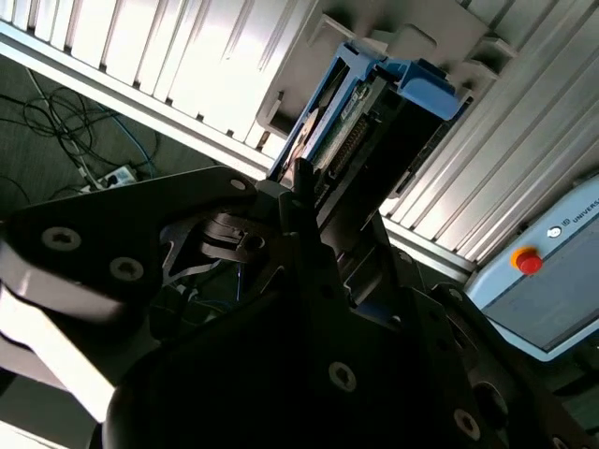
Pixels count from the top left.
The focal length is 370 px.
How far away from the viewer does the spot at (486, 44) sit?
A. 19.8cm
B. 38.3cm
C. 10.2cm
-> B.
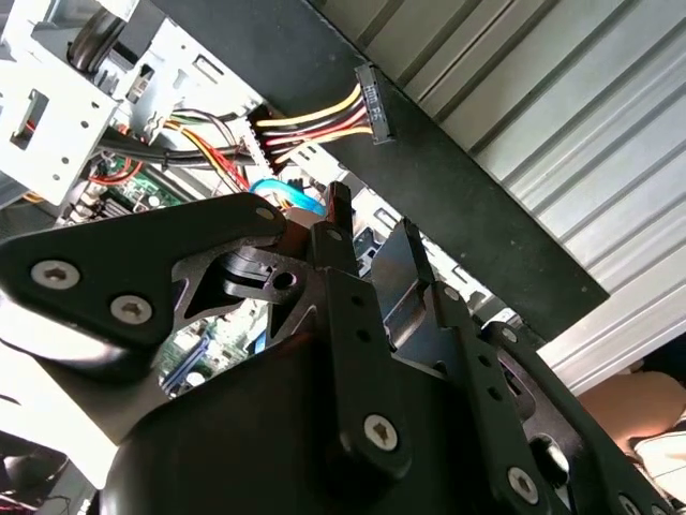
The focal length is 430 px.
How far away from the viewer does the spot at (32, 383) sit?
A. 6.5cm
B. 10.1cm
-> A.
